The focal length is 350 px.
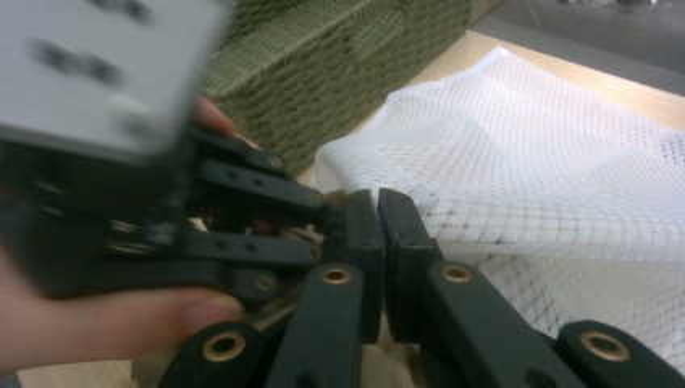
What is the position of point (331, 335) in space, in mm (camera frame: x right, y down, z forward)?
(-2, 28, 68)

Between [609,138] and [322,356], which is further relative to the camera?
[609,138]

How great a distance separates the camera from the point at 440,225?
146 millimetres

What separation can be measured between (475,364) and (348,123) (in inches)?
12.89

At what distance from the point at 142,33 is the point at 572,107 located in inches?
15.81

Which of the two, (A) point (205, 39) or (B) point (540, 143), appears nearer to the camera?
(A) point (205, 39)

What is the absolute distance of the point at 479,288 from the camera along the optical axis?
81mm

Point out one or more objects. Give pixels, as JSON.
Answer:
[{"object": "white mesh bag", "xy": [550, 162]}]

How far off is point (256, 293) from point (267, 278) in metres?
0.018

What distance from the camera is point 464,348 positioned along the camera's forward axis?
67 millimetres

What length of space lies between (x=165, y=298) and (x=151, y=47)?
0.183 ft

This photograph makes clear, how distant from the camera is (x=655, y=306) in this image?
0.695 ft

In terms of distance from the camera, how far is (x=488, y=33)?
5.392ft

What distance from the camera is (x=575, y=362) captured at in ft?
0.215

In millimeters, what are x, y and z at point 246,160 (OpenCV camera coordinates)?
(-39, -13, 143)

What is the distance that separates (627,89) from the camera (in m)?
0.376

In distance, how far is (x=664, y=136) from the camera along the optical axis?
0.324 m

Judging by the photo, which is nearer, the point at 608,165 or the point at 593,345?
the point at 593,345
